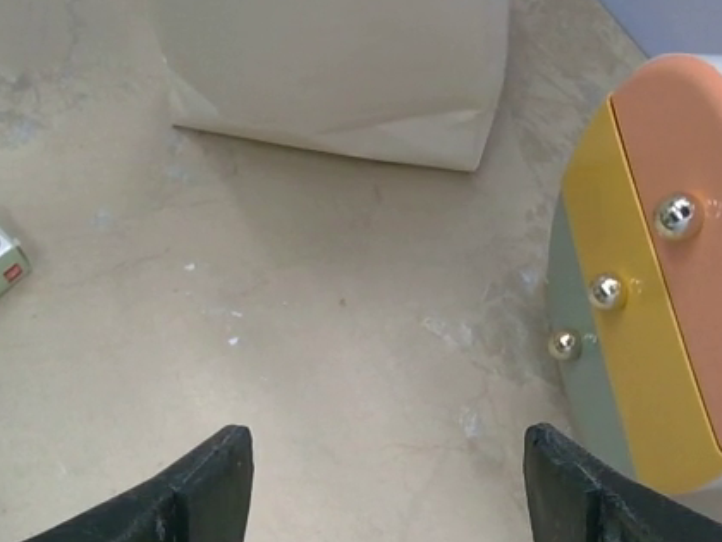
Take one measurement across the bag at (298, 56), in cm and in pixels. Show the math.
True span ≈ 25.4 cm
Opposite edges: (165, 56), (504, 56)
Span in the image = 504 - 165 = 339 px
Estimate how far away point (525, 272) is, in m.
0.543
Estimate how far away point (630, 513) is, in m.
0.092
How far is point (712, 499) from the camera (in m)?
0.486
